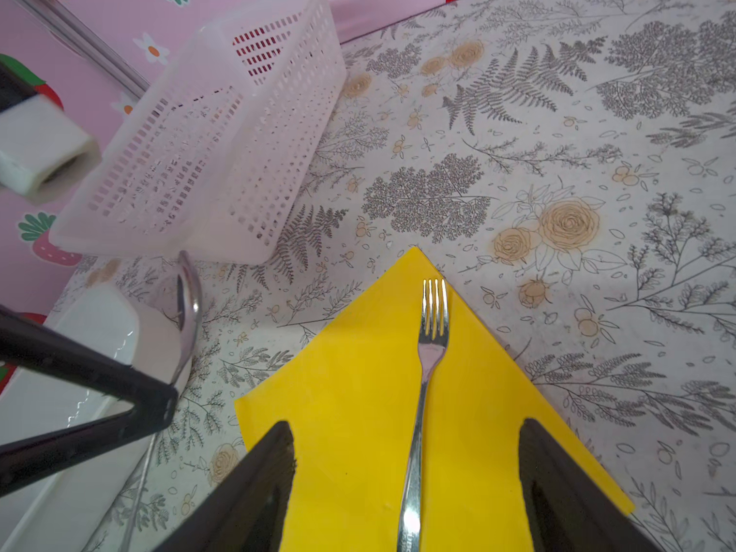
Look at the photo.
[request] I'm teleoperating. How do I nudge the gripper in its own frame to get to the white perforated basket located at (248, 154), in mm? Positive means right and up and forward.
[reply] -133, 33, 229
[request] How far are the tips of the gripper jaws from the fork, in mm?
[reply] 154
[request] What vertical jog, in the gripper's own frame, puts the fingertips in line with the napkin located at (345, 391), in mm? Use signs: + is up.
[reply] -111
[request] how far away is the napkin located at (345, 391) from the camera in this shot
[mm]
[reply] 247
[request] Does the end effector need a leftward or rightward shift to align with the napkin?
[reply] left
